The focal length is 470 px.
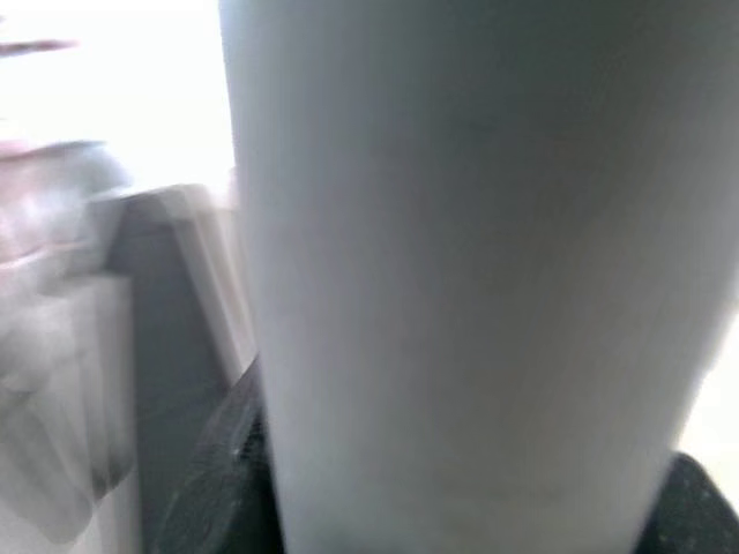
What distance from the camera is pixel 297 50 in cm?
4.3

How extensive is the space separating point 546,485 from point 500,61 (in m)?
0.048

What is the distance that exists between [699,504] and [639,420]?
20mm

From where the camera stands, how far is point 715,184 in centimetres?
4.4

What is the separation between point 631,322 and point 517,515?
2.9 centimetres

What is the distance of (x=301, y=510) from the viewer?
63 millimetres

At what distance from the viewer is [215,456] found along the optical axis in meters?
0.064

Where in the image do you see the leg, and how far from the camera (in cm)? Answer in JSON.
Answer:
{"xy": [473, 278], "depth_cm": 4.5}

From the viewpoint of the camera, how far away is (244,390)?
0.242 feet

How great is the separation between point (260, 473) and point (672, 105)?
6.2cm

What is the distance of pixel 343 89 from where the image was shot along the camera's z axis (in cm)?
4.3

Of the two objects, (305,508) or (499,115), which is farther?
(305,508)

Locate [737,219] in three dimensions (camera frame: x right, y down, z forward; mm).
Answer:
(37, -5, 46)

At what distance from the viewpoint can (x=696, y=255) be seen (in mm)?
47

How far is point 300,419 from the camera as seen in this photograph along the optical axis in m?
0.061

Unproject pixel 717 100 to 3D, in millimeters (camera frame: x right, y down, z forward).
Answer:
(30, -15, 40)
